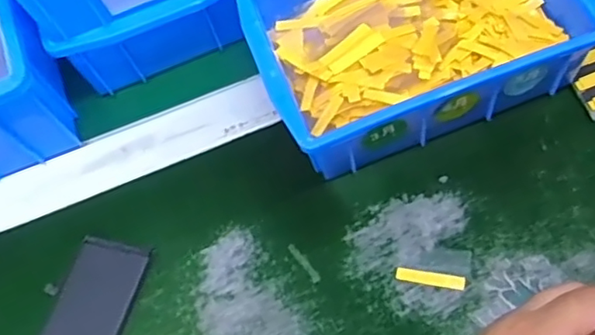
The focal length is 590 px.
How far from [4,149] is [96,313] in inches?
4.59

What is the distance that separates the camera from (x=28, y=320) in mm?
365

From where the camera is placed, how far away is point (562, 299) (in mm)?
255

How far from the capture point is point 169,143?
401 millimetres

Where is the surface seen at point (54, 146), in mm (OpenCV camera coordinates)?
(-150, -13, 399)

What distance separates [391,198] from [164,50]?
0.18 metres

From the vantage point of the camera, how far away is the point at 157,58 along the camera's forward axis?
0.41m

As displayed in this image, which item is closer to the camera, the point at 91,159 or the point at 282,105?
the point at 282,105

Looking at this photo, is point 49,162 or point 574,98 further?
point 49,162

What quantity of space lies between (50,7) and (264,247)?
180 millimetres

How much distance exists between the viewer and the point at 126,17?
372 mm

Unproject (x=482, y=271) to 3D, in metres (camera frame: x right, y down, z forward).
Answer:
(0.107, 0.061, 0.328)

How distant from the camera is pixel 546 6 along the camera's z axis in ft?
1.19

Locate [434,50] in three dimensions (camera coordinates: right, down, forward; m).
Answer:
(0.086, -0.073, 0.358)

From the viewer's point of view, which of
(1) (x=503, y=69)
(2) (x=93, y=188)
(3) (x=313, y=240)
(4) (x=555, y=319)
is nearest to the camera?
(4) (x=555, y=319)

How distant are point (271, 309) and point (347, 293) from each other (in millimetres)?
44

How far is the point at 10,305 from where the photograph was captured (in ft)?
1.21

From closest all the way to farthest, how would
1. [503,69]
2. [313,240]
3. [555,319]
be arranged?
[555,319], [503,69], [313,240]

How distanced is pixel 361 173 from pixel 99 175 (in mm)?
166

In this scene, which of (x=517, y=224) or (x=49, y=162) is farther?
(x=49, y=162)

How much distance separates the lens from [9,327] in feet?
1.19

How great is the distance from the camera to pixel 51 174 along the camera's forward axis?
404 millimetres

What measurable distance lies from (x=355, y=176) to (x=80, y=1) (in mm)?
187
